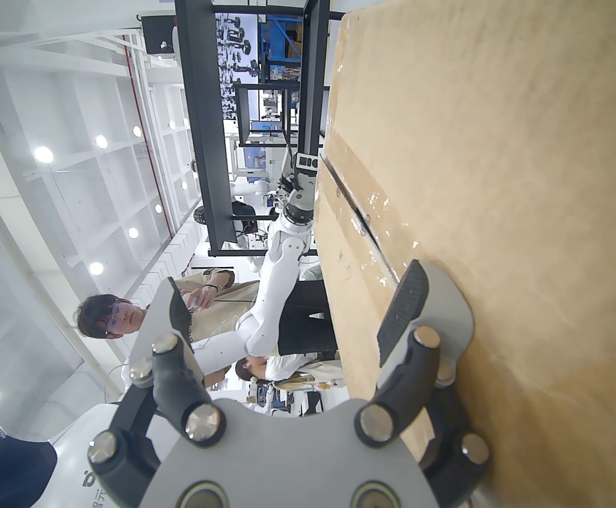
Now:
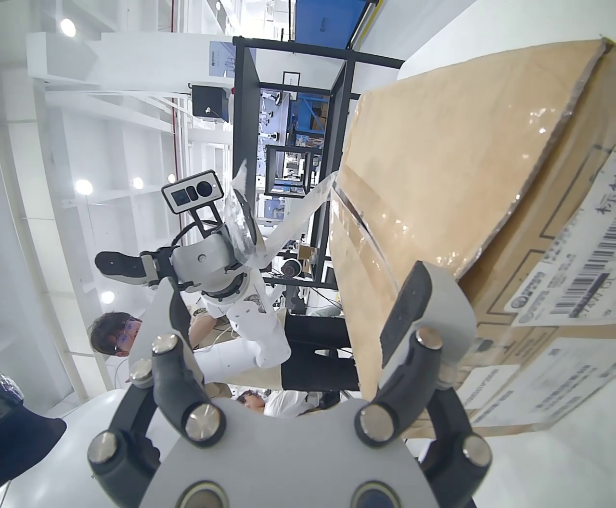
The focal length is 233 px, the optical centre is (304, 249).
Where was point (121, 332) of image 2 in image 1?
[109, 317]
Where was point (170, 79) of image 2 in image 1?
[115, 13]
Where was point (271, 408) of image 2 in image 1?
[272, 365]
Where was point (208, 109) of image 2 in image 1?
[163, 44]
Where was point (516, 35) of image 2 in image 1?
out of view
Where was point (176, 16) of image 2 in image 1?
out of view
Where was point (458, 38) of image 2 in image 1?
out of view
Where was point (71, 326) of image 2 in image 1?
[67, 300]
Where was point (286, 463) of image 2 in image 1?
on the gripper
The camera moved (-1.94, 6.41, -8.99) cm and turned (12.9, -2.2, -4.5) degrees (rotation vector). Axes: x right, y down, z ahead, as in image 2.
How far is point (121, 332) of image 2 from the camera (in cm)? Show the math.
Same point in image 1: (109, 317)
Lens distortion: too large to triangulate
Depth by eye ≈ 102.5 cm
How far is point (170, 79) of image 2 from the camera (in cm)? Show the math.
Same point in image 1: (115, 13)
Lens distortion: too large to triangulate
Depth by eye ≈ 301.0 cm
